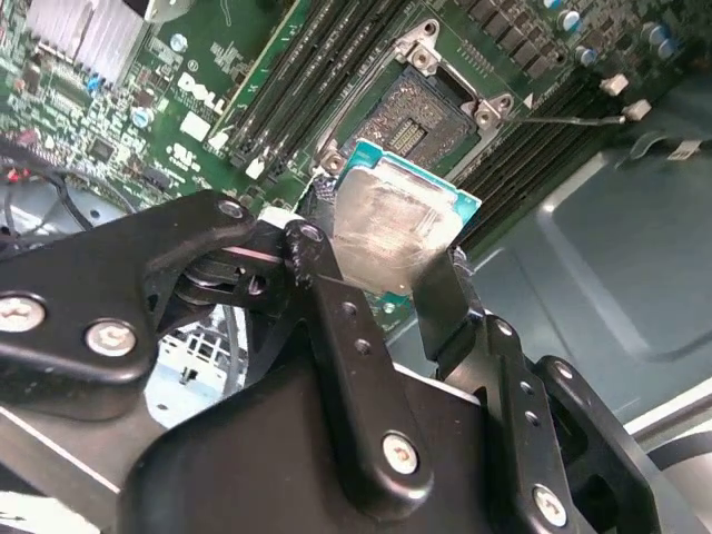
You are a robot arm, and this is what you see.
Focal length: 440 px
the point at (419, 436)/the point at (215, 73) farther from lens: the point at (215, 73)
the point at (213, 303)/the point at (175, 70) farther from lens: the point at (175, 70)
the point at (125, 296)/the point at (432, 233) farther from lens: the point at (432, 233)
